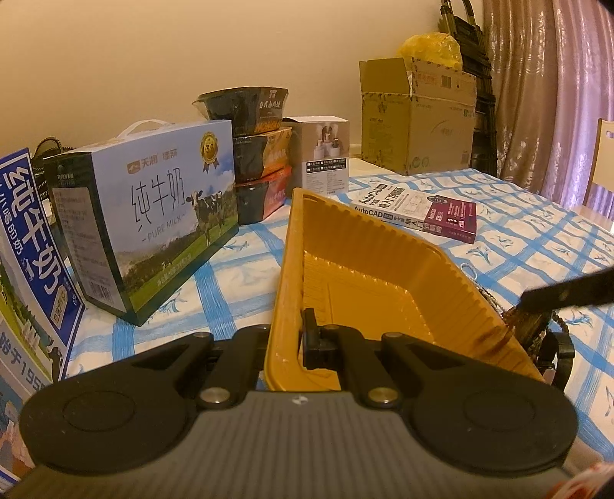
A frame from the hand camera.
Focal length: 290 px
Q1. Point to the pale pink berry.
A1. not in view

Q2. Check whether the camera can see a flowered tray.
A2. no

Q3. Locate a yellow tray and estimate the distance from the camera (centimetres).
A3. x=368, y=276, 35.0 centimeters

